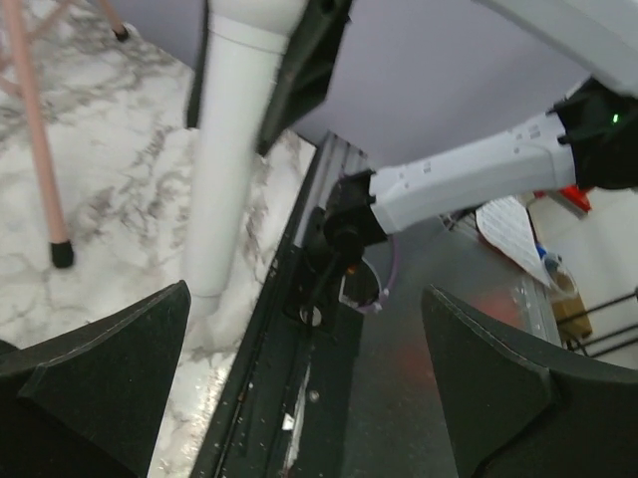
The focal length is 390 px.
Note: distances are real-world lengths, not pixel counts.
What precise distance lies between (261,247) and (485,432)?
44.4 cm

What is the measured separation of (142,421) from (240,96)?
0.481 feet

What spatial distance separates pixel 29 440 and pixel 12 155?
0.456 meters

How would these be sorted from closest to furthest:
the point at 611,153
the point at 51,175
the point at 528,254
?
the point at 611,153 < the point at 51,175 < the point at 528,254

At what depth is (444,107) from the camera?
2.181 ft

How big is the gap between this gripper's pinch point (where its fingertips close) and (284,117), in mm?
109

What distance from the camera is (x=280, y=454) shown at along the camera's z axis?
0.388 metres

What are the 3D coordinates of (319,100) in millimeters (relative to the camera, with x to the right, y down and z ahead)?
(-2, -92, 249)

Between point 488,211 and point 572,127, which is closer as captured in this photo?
point 572,127

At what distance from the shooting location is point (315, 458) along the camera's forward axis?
0.402 meters

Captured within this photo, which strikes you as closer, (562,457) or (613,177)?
(562,457)

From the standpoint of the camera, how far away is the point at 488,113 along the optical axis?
65.5cm

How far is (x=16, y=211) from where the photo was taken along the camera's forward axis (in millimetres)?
381

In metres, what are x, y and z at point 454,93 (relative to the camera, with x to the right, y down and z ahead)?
(0.219, -0.251, 0.645)

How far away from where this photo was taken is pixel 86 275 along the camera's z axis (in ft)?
1.256

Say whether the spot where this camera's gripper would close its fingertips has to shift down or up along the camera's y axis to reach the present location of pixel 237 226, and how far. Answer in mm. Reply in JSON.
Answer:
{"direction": "up", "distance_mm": 29}

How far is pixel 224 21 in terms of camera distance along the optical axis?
17.4 centimetres

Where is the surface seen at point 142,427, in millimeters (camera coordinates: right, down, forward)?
(-51, 52, 110)

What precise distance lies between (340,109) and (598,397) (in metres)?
0.703

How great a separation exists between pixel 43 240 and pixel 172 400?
0.202 meters

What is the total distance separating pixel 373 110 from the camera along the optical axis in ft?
2.280

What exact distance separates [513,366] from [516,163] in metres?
0.327

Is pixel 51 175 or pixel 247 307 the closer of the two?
pixel 51 175

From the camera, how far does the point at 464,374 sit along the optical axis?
0.348ft

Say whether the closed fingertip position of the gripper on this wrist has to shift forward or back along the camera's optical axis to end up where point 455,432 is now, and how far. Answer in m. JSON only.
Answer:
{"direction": "back", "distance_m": 0.035}

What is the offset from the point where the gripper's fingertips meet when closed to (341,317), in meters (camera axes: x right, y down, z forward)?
(0.032, 0.079, 0.373)

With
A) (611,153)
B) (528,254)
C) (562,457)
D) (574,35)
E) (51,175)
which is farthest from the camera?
(528,254)
